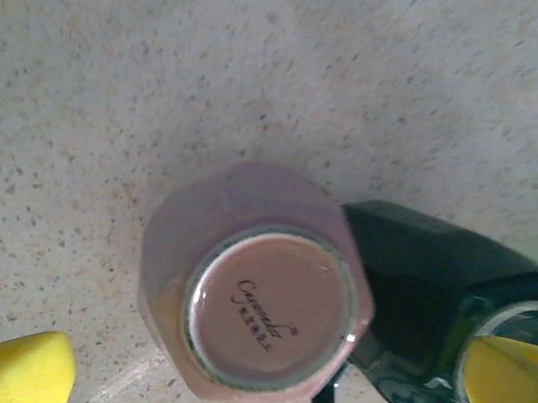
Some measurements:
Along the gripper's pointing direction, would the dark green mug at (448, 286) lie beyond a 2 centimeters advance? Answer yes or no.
Yes
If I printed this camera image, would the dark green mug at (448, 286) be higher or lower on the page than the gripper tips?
Higher
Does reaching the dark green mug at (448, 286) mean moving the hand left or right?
Right!
